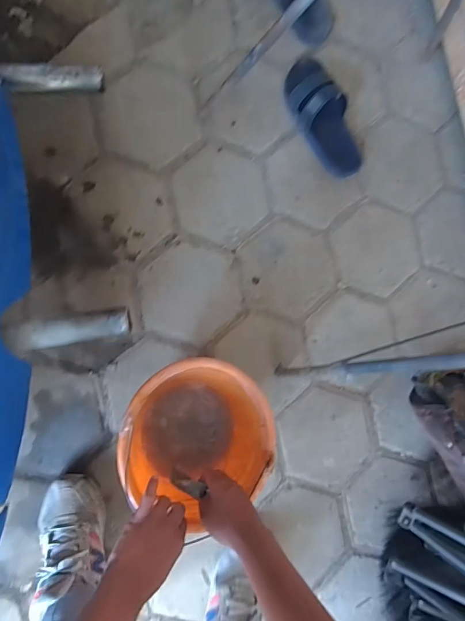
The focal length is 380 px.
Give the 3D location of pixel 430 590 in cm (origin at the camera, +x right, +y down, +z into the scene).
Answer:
(36.0, 50.8, 68.5)

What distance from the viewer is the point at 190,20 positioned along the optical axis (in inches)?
30.80

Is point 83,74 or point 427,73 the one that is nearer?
point 83,74

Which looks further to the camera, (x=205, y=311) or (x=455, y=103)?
(x=455, y=103)

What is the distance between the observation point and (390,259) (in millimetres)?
826

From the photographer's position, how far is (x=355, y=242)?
31.75 inches

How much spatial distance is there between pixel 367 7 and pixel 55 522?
1.234 m

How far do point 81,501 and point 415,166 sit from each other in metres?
0.951

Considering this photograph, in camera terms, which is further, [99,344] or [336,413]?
[336,413]

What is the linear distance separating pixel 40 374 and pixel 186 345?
272 mm

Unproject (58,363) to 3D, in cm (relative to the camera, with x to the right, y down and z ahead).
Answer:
(-32.3, 9.8, 70.1)

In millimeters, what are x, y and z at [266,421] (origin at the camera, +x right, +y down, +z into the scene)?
(56, 182, 616)

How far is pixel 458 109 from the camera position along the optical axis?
2.836 ft

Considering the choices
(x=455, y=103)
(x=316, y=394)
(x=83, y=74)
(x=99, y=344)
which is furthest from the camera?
(x=455, y=103)

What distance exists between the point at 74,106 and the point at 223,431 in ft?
2.214

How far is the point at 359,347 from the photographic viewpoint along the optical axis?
31.12 inches

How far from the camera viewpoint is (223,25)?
80.2 centimetres

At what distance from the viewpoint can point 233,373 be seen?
0.608 meters

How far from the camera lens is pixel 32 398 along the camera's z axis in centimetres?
69.1

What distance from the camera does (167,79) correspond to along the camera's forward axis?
76.1cm

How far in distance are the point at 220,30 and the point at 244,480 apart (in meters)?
0.889

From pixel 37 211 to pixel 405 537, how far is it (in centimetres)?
101.6

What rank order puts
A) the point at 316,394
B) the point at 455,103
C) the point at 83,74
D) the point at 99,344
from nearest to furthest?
the point at 83,74 → the point at 99,344 → the point at 316,394 → the point at 455,103
